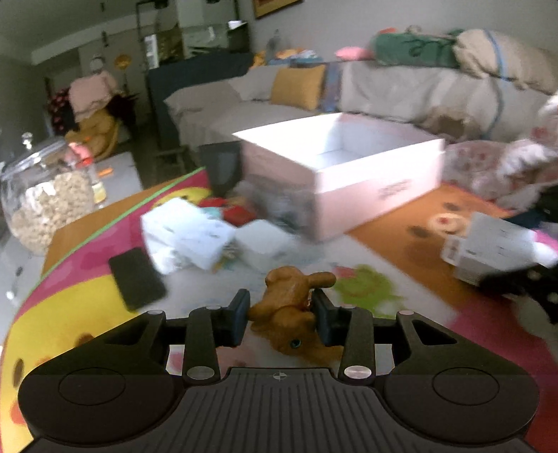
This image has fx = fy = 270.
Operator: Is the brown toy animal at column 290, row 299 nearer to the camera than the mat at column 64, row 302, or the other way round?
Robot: The brown toy animal.
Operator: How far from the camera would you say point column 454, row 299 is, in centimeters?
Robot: 16.0 cm.
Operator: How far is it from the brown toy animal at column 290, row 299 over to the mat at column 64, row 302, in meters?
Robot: 0.210 m.
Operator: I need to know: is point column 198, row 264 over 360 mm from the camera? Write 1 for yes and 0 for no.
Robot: 0
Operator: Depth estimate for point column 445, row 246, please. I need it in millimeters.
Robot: 209 mm.
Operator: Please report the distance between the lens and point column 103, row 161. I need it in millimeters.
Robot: 1132 mm.
